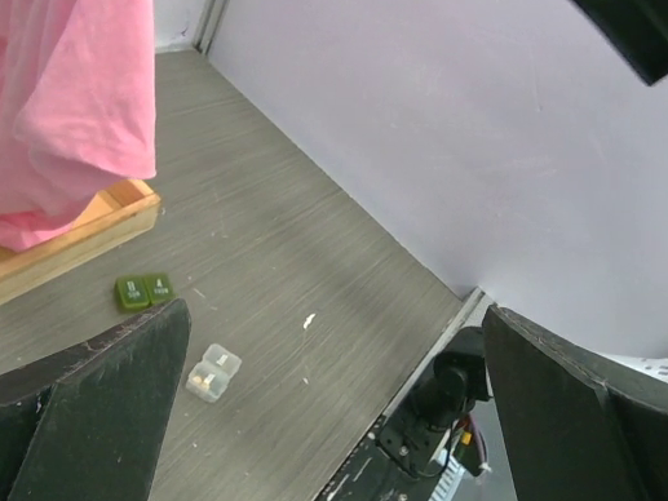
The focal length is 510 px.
Prompt: Less than 100cm from the camera: is that where the point at 166,213 is? (Y/N)
Response: Y

Prompt: I want to know how far the point at 367,297 is from the camera.
Response: 76.8cm

Prompt: From where this photo was taken, how far away is the point at 345,496?
Response: 55.4cm

Prompt: 100cm: is the point at 176,422 farther than that from the camera? (Y/N)
Response: N

Prompt: Estimate the depth separation of the point at 580,344 relative to the point at 51,477.
Response: 77.8cm

Prompt: please estimate depth for the point at 633,293
Response: 77.5cm

Prompt: Between the point at 51,477 and the point at 345,496, how far is it?
Response: 53.4cm

